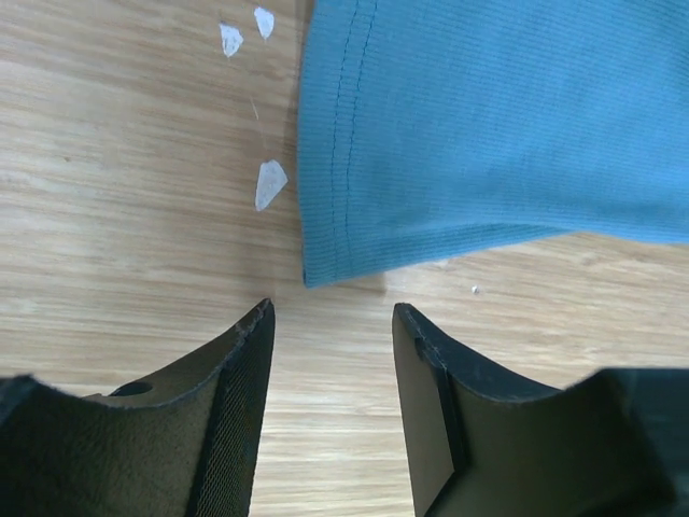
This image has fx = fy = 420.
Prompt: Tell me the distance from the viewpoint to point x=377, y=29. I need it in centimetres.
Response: 12.0 centimeters from the camera.

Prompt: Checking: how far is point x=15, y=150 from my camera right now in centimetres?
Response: Close to 11.3 centimeters.

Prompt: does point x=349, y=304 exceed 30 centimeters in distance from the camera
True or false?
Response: false

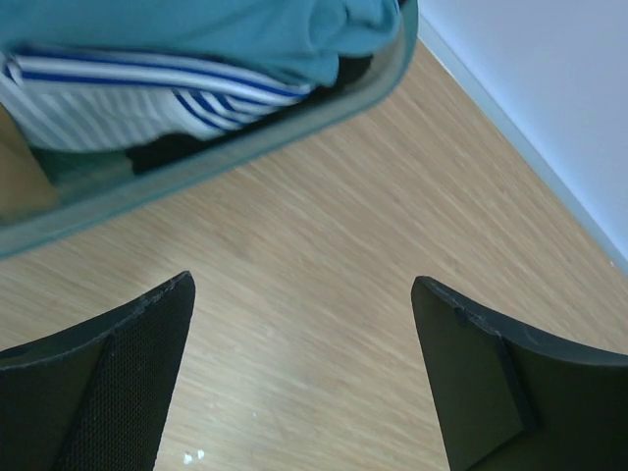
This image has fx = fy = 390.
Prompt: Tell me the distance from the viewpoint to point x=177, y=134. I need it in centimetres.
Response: 23.1 centimeters from the camera.

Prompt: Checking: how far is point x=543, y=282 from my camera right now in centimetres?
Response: Close to 49.4 centimeters.

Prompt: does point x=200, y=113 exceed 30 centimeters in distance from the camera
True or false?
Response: false

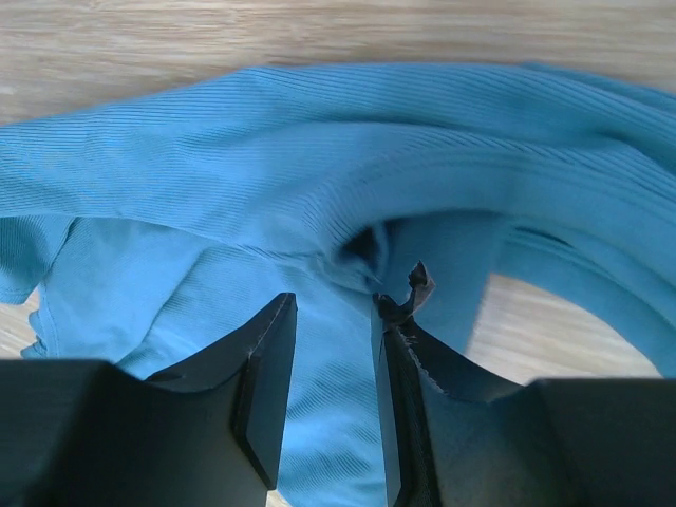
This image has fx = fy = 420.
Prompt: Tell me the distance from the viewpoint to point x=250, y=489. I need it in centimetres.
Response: 8.2 centimeters from the camera.

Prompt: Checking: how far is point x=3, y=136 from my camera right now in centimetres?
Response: Close to 18.8 centimeters.

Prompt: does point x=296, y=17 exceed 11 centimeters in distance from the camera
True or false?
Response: true

